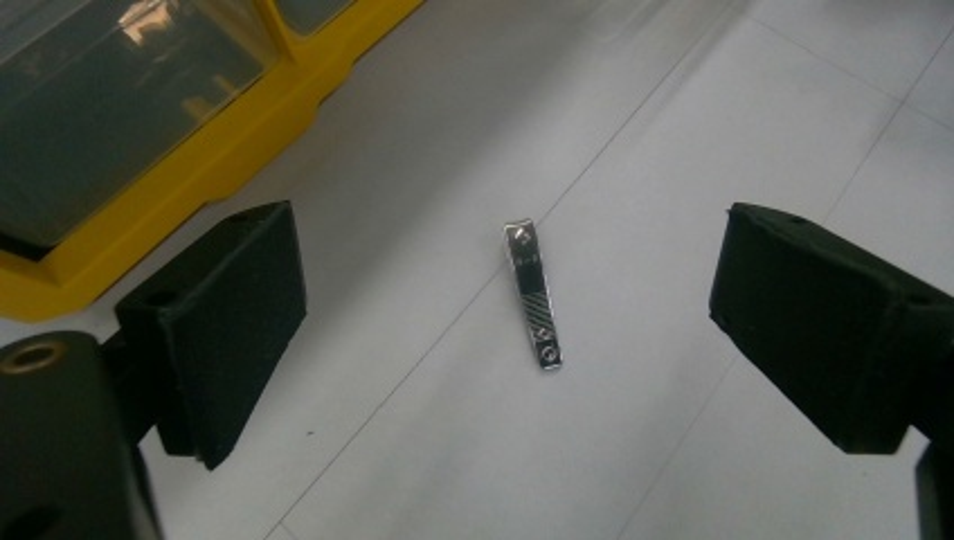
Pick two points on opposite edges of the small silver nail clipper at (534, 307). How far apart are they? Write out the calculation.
Physical span ≈ 5.7 cm
Endpoints: (517, 221), (547, 368)
Apparent span = √((547 - 517)² + (368 - 221)²) = 150 px
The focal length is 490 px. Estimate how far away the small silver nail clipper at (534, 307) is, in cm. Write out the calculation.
Depth = focal length · physical span / apparent span = 490 · 5.7 / 150 = 18.6 cm
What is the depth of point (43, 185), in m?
0.168
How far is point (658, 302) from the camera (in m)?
0.193
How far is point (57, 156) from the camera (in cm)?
17.2
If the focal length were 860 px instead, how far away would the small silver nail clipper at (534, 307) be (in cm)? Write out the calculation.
Depth = focal length · physical span / apparent span = 860 · 5.7 / 150 = 32.7 cm
